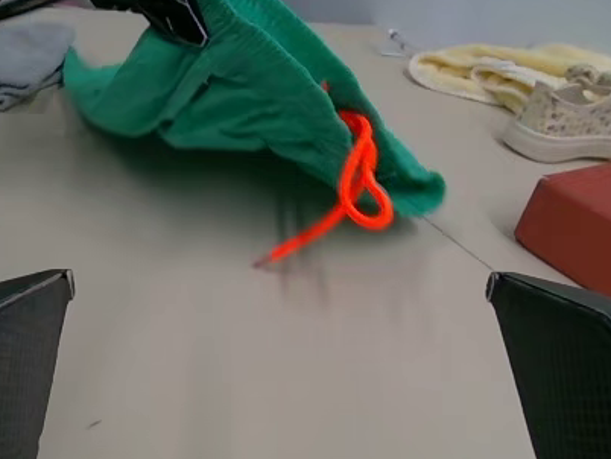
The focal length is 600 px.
(1) How far does the camera sit from pixel 14,394?
Solution: roughly 7 centimetres
(2) Now determine: pixel 126,225 or pixel 250,424, which is farther from the camera?
Solution: pixel 126,225
(3) Pixel 224,23 vs pixel 578,189: is the first one farther from the camera? (Y/N)
Solution: N
(4) What's the depth to pixel 91,163?
Solution: roughly 39 centimetres
